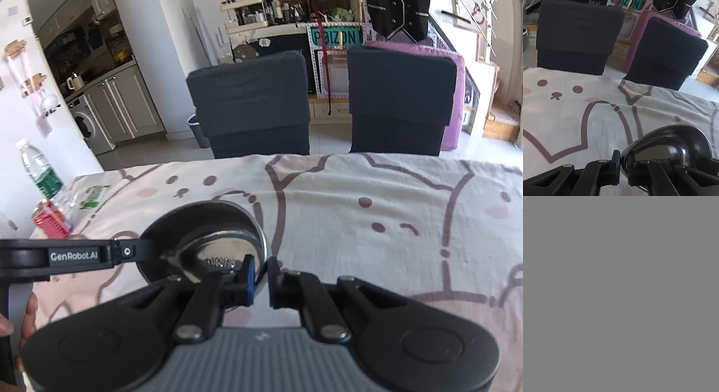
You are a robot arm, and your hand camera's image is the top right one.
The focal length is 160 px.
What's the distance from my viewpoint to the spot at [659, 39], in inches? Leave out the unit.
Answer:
32.4
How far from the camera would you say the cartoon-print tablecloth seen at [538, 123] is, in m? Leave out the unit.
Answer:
0.279
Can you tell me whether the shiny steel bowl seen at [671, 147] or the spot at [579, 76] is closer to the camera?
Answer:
shiny steel bowl seen at [671, 147]
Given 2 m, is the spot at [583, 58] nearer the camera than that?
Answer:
Yes
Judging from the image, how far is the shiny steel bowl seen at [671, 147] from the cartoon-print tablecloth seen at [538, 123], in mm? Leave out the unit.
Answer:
238
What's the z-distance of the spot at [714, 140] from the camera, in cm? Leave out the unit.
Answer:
39.7
